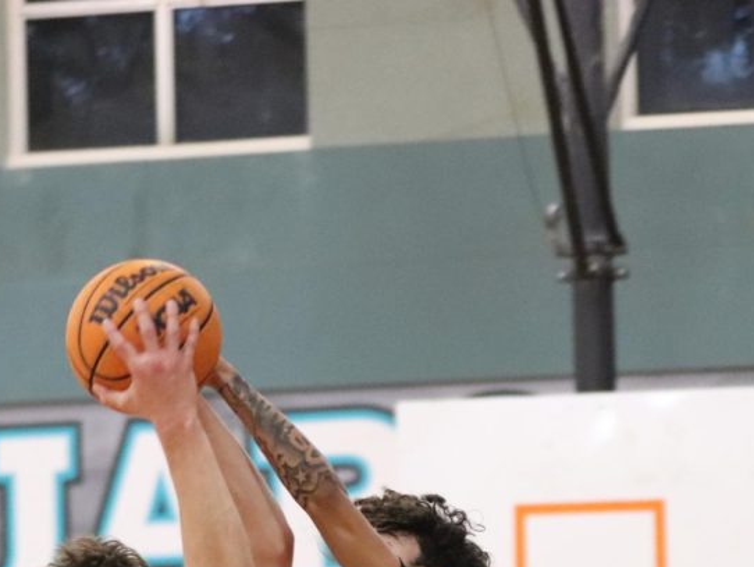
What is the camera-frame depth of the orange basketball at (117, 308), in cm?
697.2
